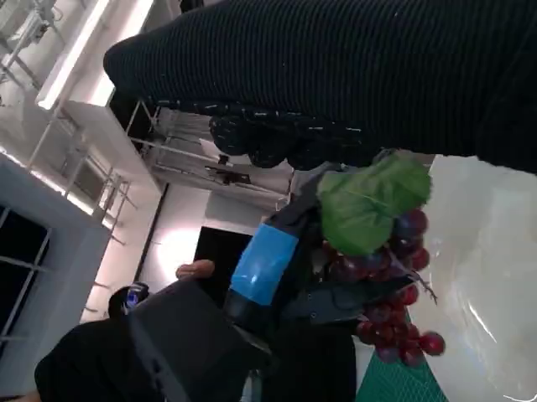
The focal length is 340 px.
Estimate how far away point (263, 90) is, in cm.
10.7
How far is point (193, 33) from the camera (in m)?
0.110
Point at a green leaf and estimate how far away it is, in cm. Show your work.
Pixel: (362, 201)
Opposite edges: (322, 220), (430, 190)
Size in pixels = √((430 - 322)² + (220 - 190)²) = 112 px
Real size ≈ 5.1 cm
Depth = focal length · real size / size in pixels = 340 · 5.1 / 112 = 15.5 cm
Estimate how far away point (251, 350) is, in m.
0.156
